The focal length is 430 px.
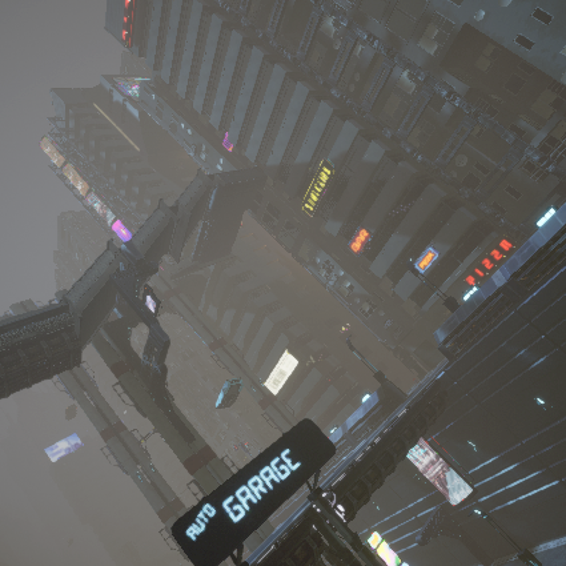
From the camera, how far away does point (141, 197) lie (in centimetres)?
6689

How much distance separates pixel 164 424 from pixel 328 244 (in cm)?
2578

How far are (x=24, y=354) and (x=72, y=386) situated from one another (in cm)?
1753

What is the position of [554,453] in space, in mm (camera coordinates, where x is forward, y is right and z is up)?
(23870, 15634, -9888)

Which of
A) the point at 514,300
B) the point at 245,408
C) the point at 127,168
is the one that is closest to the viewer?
the point at 514,300

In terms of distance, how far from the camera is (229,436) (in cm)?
7511

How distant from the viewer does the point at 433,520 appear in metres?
29.0

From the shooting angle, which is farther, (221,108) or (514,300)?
(221,108)

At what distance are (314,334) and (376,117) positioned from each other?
89.6ft

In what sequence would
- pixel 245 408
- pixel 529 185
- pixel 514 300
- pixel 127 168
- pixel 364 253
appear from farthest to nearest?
pixel 245 408 → pixel 127 168 → pixel 364 253 → pixel 529 185 → pixel 514 300

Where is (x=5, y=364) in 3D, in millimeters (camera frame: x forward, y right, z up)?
(23126, -15561, -4611)

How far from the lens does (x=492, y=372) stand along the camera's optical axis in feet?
83.0

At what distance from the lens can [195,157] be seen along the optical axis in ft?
176

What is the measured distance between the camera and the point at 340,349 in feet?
182

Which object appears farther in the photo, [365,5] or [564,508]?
[365,5]

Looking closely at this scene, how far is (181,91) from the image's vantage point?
50.0 metres

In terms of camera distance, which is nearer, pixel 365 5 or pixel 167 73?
pixel 365 5

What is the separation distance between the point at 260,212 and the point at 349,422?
84.3ft

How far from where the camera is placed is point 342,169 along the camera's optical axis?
130ft

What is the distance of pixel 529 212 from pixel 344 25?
807 inches

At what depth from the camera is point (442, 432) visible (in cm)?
2838

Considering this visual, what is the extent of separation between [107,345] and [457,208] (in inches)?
1151

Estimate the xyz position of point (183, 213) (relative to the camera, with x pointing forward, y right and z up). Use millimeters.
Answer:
(37075, -8548, 5670)
